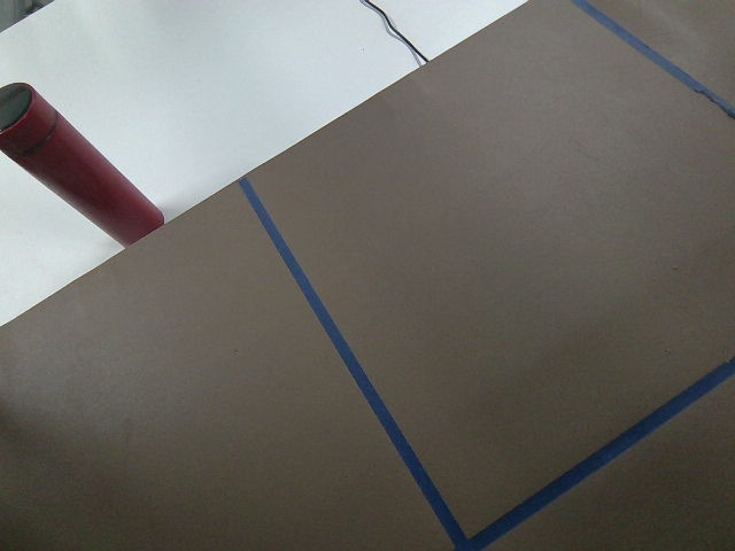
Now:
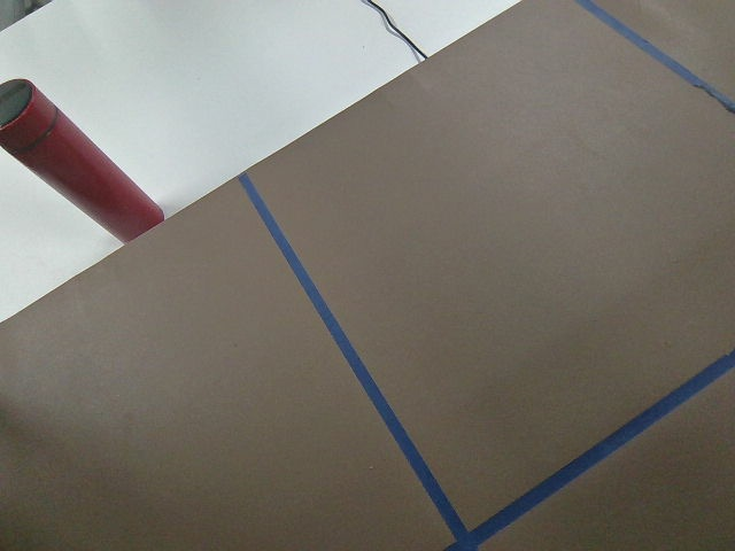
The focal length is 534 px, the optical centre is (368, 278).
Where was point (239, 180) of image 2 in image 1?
[239, 184]
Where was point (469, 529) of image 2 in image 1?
[468, 537]
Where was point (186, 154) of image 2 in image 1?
[186, 157]
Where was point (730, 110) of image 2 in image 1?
[731, 116]
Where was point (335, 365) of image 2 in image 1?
[335, 371]
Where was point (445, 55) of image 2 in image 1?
[445, 59]
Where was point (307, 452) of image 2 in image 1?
[306, 459]
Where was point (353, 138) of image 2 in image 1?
[353, 142]
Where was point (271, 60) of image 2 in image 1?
[271, 62]
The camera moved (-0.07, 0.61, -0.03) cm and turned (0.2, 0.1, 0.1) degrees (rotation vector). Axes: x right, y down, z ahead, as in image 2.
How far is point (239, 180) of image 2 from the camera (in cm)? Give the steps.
Same point in image 1: (239, 184)
Lens distortion: small
With the camera's turn undone = (239, 184) rotated by (-0.2, -0.1, -0.1) degrees = (238, 186)
Disparity in y = 186 - 180 = 6 px, too small to triangulate
Depth by eye: about 54.8 cm
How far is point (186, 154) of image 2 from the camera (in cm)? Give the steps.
Same point in image 1: (186, 157)
Lens distortion: small
With the camera's turn undone = (186, 157) rotated by (-0.2, -0.1, -0.1) degrees = (185, 159)
Disparity in y = 159 - 154 = 5 px, too small to triangulate
Depth by eye: about 72.9 cm
